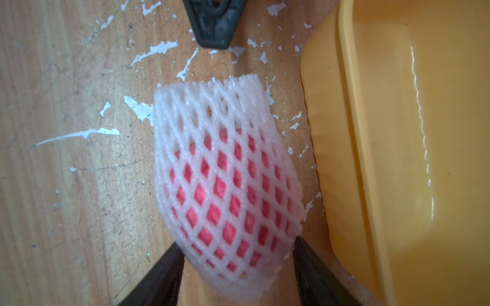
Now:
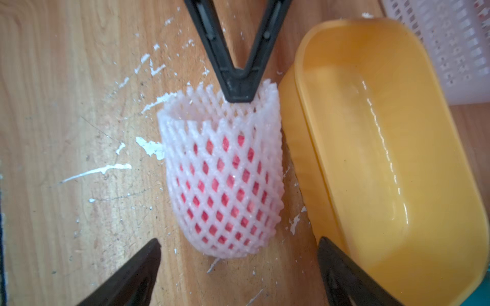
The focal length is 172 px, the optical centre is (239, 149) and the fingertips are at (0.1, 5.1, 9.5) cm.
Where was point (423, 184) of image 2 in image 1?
[463, 178]
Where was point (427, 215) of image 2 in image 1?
[459, 212]
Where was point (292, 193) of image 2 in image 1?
[307, 176]
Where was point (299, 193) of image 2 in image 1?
[316, 177]
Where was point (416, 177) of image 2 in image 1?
[456, 169]
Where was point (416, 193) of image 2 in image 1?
[449, 187]
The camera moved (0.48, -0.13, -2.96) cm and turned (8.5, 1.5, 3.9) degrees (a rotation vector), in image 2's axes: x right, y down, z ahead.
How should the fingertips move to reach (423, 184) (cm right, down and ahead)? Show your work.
In image 1: (463, 178)
Lens distortion: small
With the camera's turn undone = (463, 178) rotated by (-8.5, -1.5, -3.9) degrees = (460, 188)
Disparity in x = 460 − 423 = 37 px
Pixels from centre = 460 − 239 = 221 px
Depth = (focal length × move right − pixels from centre × move ahead) / disparity = (172 × 0.48 − 221 × (-2.96)) / 37 = (82.56 − (-654.16)) / 37 = 736.72 / 37 = 19.9 cm
Right of the camera ≈ 21.4 cm
Down from the camera ≈ 3.9 cm
Offset = (right, down, depth) − fingertips = (21.4, 3.9, 19.9) − (0.1, 5.1, 9.5) = (21.3, -1.2, 10.4) cm
Would the fingertips close on that exact spot? no
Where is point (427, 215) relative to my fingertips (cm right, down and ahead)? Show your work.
In image 1: (459, 212)
Lens distortion: small
With the camera's turn undone = (459, 212) rotated by (-8.5, -1.5, -3.9) degrees = (465, 224)
Disparity in x = 465 − 427 = 38 px
Pixels from centre = 465 − 239 = 226 px
Depth = (focal length × move right − pixels from centre × move ahead) / disparity = (172 × 0.48 − 226 × (-2.96)) / 38 = (82.56 − (-668.96)) / 38 = 751.52 / 38 = 19.8 cm
Right of the camera ≈ 21.7 cm
Down from the camera ≈ 7.2 cm
Offset = (right, down, depth) − fingertips = (21.7, 7.2, 19.8) − (0.1, 5.1, 9.5) = (21.6, 2.1, 10.3) cm
Would the fingertips close on that exact spot? no
